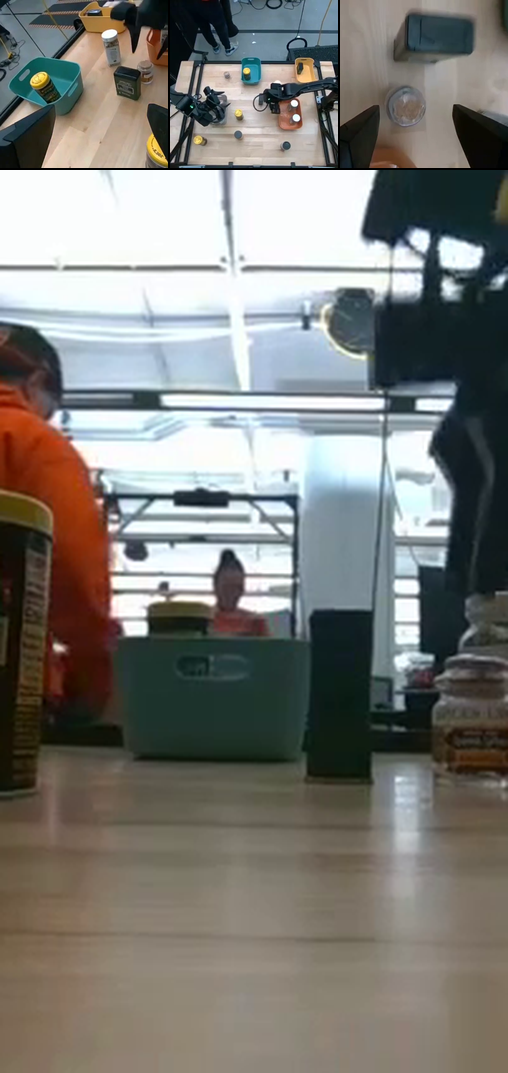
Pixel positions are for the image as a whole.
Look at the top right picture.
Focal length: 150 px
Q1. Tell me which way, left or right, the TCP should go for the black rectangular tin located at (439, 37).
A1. Right.

